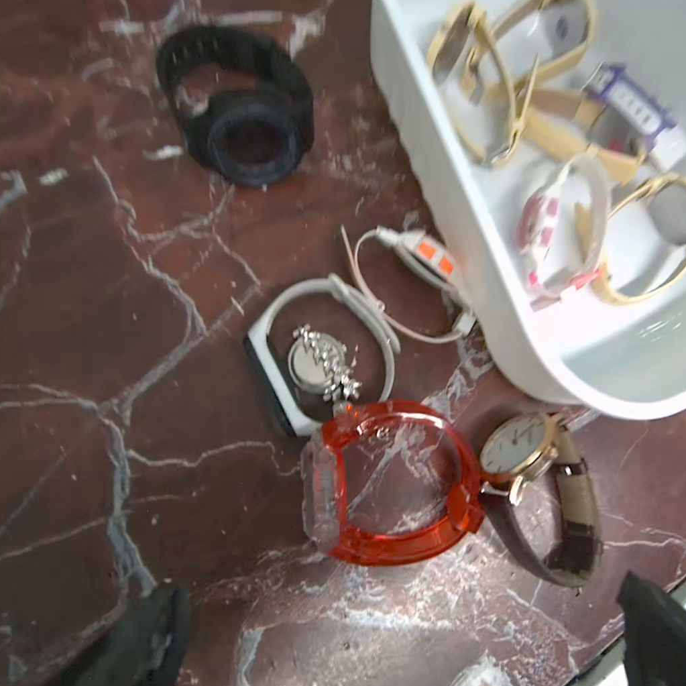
> What's the range from the camera to the white storage box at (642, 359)? Answer in cm. No need to be exact. Digits only.
23
> What's the range from the camera to the brown-strapped watch at (526, 449)? Answer in cm. No need to be exact. Digits only.
19
> By how much, and which way, is the white storage box off to the side of the gripper? Answer in cm. No need to be exact.
12 right
> Exercise: find the lateral displacement from the fingertips to the brown-strapped watch at (526, 449). Answer in cm. No need to be exact.
5 right
